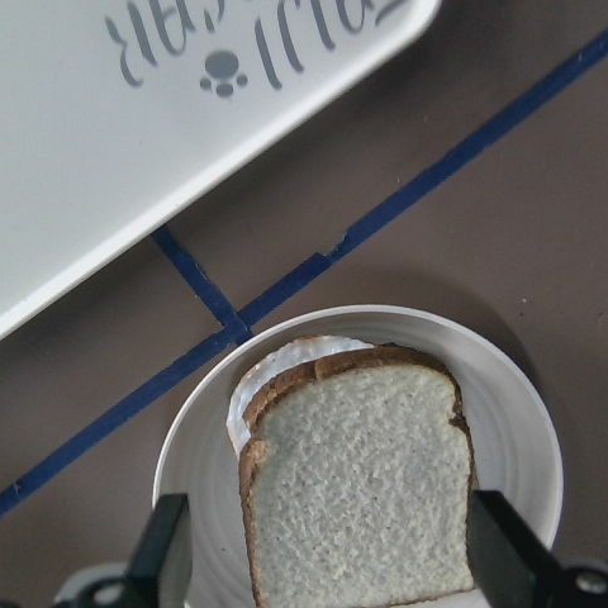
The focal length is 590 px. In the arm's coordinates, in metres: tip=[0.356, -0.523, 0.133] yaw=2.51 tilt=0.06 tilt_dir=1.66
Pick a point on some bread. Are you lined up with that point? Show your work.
Bread: pixel (365, 489)
Where the gripper would land: (305, 415)
Offset right in the image ≈ 0.026 m
Offset up in the image ≈ -0.036 m
Image right, in the arm's axes = (cos(yaw), sin(yaw)) = (cos(2.51), sin(2.51)) = (-0.807, 0.590)
Image up, in the arm's axes = (-sin(yaw), cos(yaw)) = (-0.590, -0.807)
Move = offset right × image right + offset up × image up = 0.026 × (-0.807, 0.590) + (-0.036) × (-0.590, -0.807) = (0.000, 0.044) m
Goal = tip + move = (0.356, -0.523) + (0.000, 0.044) = (0.356, -0.479) m
Length of the move = √(0.000² + 0.044²) = 0.044 m
Lined up (within 0.02 m)? 0.044 ≥ 0.02, so no
